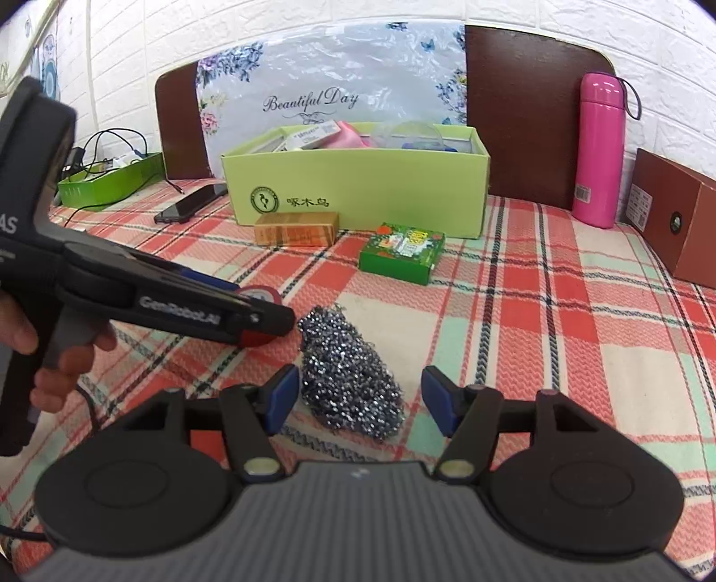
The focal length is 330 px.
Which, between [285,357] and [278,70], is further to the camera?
[278,70]

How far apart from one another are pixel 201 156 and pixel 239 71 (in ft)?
0.663

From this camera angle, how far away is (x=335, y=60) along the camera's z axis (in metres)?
0.404

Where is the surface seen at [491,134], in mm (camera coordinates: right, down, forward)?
(179, -210, 390)

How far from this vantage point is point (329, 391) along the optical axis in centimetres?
12.9

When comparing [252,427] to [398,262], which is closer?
[252,427]

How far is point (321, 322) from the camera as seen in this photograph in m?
0.153

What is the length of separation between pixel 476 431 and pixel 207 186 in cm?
57.1

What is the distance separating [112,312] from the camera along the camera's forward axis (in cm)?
9.8

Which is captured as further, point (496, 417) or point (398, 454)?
point (398, 454)

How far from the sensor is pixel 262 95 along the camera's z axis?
18.64 inches

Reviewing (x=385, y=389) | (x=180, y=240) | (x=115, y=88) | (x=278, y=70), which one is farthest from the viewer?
(x=115, y=88)

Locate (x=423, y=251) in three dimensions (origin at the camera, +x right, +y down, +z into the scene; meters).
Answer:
(0.054, -0.032, 0.272)

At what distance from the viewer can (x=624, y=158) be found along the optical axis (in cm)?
33.4

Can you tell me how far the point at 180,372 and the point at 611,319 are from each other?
323mm

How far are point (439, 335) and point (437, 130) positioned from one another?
0.303m

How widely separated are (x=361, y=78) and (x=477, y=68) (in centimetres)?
16.5

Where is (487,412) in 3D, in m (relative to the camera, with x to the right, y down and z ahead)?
(0.034, 0.032, 0.078)

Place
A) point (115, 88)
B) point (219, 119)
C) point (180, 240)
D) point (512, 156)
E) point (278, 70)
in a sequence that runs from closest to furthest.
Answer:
point (180, 240) < point (512, 156) < point (278, 70) < point (219, 119) < point (115, 88)

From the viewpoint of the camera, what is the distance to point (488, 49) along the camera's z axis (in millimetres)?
325

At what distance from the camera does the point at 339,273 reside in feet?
0.920

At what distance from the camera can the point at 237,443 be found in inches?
2.51

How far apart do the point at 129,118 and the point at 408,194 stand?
2.659 feet
